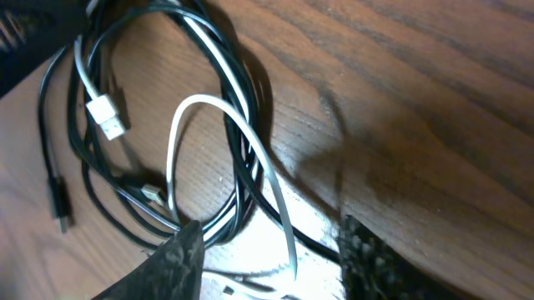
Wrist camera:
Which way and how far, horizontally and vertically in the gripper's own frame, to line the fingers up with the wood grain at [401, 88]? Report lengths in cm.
You'd move 5.3 cm to the right and 4.9 cm up.

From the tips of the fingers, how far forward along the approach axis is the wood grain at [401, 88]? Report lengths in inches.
Looks like 1.3 in.

